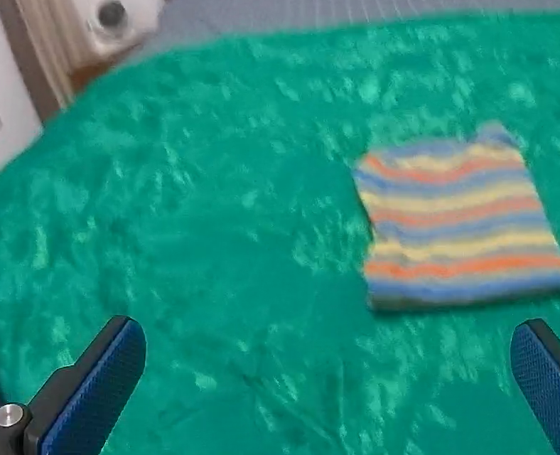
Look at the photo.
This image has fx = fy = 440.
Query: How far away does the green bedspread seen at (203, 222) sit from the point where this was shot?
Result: 534 millimetres.
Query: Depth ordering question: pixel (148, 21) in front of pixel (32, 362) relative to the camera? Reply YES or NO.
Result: NO.
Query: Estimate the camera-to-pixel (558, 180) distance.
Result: 436 millimetres.
